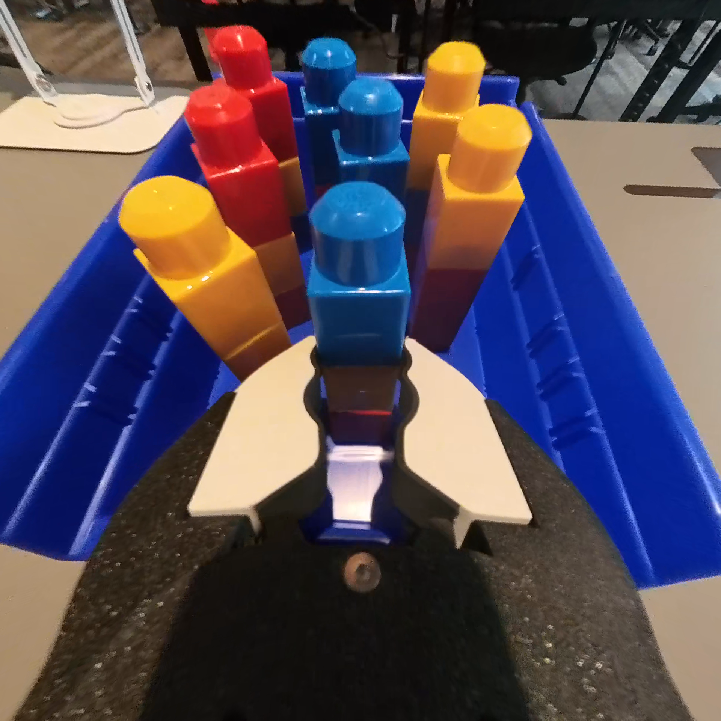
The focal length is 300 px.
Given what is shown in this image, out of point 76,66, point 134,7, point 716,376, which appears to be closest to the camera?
point 716,376

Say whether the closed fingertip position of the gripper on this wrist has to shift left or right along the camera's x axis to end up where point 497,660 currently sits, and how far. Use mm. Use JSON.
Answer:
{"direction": "right", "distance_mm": 19}

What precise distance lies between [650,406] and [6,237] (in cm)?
47.7

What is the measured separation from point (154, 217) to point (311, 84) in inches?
4.83

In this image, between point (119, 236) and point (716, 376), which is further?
point (716, 376)

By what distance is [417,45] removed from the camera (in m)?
1.676

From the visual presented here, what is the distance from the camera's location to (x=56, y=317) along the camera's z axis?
0.112 metres

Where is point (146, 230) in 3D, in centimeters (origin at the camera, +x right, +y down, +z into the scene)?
(-6.0, -3.6, 8.5)

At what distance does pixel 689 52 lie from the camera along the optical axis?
8.266ft

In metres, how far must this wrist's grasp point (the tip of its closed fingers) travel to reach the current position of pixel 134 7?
5.319

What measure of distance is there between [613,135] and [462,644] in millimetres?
621

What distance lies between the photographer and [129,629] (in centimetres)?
4.2

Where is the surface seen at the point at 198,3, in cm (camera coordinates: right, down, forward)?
(-65.3, -143.8, 122.0)

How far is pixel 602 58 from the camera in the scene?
69.06 inches

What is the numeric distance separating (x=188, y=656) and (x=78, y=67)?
13.249 feet

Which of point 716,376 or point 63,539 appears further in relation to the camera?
point 716,376

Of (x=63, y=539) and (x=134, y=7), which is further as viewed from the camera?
(x=134, y=7)

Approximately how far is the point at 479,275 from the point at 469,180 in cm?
5.0

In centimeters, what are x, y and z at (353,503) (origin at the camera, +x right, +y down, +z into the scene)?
(-0.4, 8.1, 17.1)

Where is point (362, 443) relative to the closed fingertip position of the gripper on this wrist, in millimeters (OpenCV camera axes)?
(2, 60, 38)

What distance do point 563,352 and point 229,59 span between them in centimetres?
22.1

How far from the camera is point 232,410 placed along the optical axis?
3.33 inches

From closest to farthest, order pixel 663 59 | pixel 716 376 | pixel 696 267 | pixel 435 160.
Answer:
pixel 435 160
pixel 716 376
pixel 696 267
pixel 663 59

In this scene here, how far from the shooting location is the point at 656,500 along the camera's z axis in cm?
9.2

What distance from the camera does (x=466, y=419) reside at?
0.272 feet

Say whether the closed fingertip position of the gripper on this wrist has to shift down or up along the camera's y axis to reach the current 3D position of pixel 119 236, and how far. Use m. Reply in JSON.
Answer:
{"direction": "up", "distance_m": 0.045}

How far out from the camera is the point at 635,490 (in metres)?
0.098
